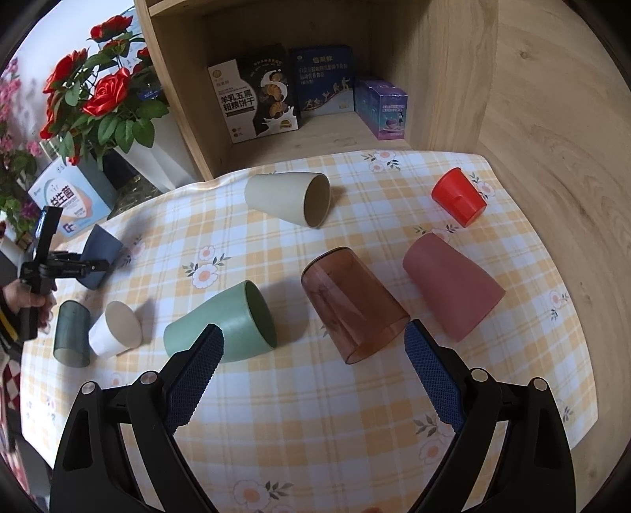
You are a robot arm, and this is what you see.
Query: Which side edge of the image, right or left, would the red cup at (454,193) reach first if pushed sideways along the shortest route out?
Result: right
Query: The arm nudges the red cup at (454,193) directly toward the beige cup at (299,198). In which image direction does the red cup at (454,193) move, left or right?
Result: left
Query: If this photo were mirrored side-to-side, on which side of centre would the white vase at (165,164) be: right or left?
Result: right
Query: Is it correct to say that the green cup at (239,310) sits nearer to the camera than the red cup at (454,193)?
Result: yes
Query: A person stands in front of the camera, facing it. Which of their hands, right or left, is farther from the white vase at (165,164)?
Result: left
